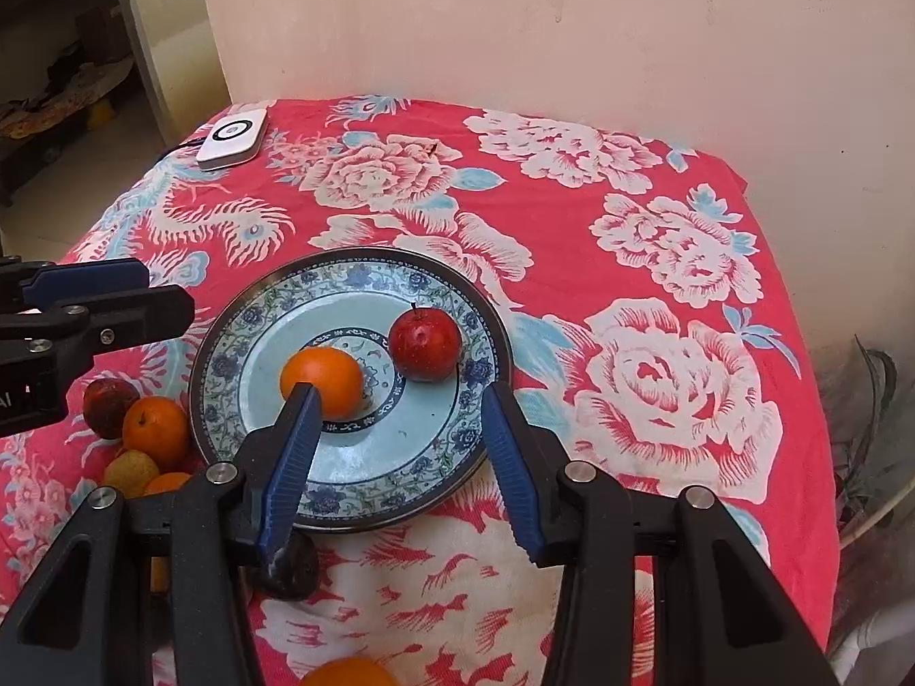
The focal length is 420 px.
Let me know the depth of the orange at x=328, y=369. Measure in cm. 16.1cm
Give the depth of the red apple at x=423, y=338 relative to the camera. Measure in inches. 6.6in
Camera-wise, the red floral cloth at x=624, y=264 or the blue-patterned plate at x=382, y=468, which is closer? the blue-patterned plate
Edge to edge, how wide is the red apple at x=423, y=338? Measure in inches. 1.2in
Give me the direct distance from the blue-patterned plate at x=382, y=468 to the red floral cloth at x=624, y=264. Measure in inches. 7.1in
